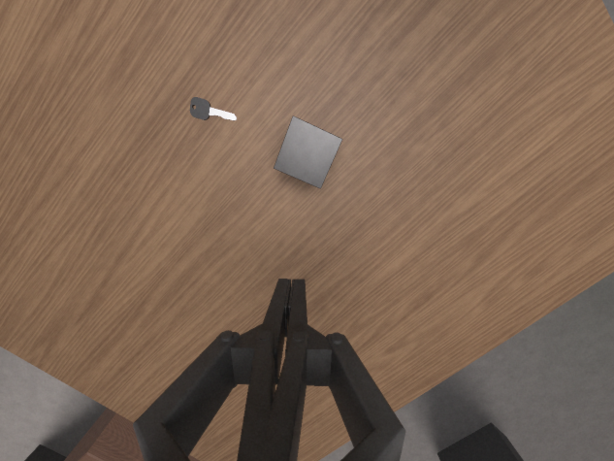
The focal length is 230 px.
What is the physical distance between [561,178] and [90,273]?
56.4 cm

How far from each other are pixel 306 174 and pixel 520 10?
244 millimetres

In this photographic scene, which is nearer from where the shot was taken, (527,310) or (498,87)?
(498,87)

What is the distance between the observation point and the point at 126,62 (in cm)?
22.0

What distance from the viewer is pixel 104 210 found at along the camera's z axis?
0.864ft

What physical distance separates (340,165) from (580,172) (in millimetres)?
262

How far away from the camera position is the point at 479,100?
228 mm

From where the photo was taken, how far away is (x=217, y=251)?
27.8 cm

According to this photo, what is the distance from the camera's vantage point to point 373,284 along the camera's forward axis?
0.291m

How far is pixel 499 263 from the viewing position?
281mm

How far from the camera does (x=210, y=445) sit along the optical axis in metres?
0.384

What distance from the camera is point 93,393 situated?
349 mm

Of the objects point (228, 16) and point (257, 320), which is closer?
point (228, 16)

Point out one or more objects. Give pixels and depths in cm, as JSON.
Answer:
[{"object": "key", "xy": [207, 111], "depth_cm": 22.9}, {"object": "block", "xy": [307, 152], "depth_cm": 20.0}]

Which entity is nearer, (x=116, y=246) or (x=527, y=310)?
(x=116, y=246)

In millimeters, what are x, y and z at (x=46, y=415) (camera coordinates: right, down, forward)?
(-1753, 1245, 1536)

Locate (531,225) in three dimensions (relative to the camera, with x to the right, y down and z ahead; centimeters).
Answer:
(26.2, -0.6, 26.7)

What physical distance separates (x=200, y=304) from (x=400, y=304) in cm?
26.3
